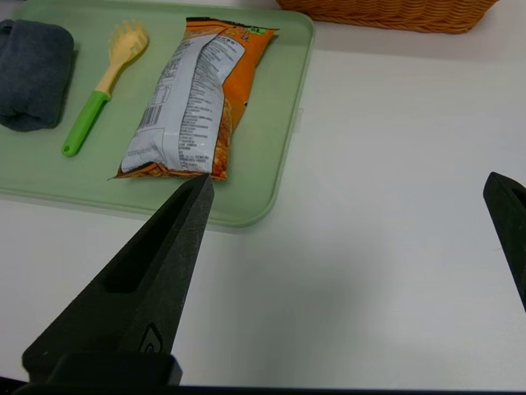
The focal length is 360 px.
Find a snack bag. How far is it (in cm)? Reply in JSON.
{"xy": [181, 141], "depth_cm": 28.3}
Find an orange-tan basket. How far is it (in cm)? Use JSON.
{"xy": [427, 21], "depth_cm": 38.2}
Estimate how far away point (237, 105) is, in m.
0.35
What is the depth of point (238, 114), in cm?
35.2
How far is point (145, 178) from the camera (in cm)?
33.6
